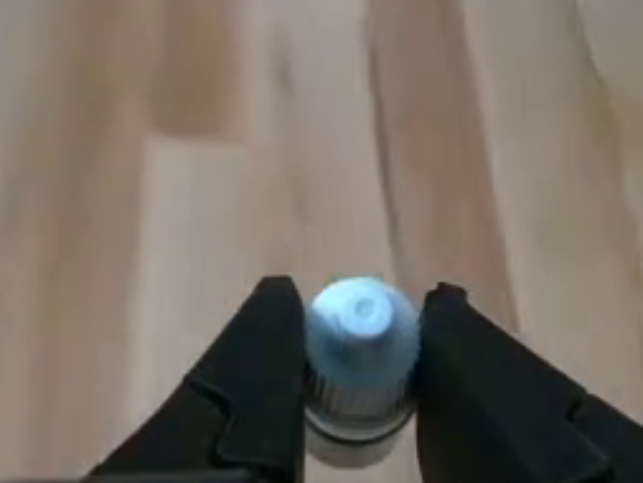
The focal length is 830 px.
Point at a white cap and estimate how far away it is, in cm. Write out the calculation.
Position in the image: (362, 341)
Edges: (362, 278), (362, 463)
Size in pixels = 463 - 278 = 185 px
Physical size ~ 2.2 cm
Distance = focal length * physical size / size in pixels = 830 * 2.2 / 185 = 9.9 cm
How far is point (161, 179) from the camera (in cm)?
30.5
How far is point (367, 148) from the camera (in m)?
0.32
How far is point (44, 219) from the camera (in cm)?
29.4
